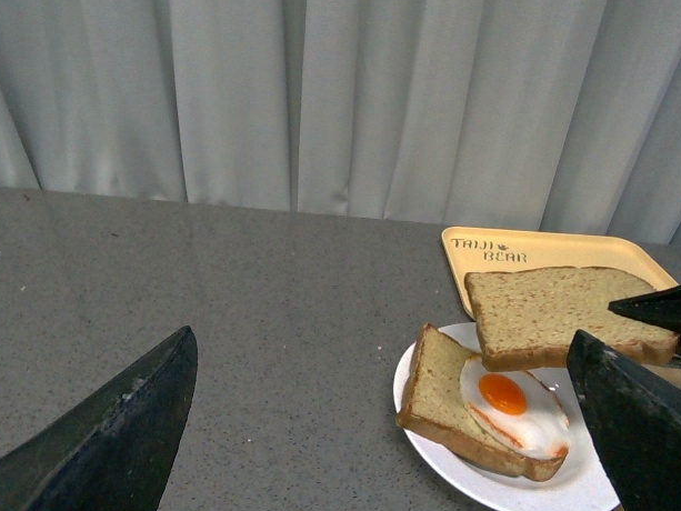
Need the closer of point (548, 334) and point (341, 172) to the camera.
Answer:
Point (548, 334).
Which is nearer in depth, point (499, 289) or point (629, 377)?
Answer:
Point (629, 377).
which one is more distant point (63, 500) or point (273, 247)
Answer:
Point (273, 247).
How far from the camera would you say point (224, 149) is (centimeters)?
Answer:
69.0 centimetres.
